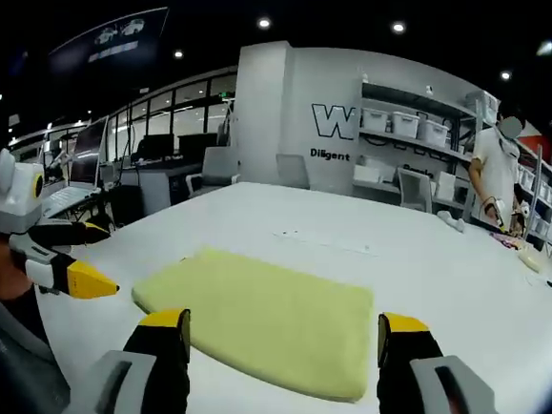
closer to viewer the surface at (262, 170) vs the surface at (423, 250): the surface at (423, 250)
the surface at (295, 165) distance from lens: 2.13m
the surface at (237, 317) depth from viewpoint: 0.25m
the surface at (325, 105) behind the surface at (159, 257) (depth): 2.01m
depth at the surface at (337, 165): 2.55m
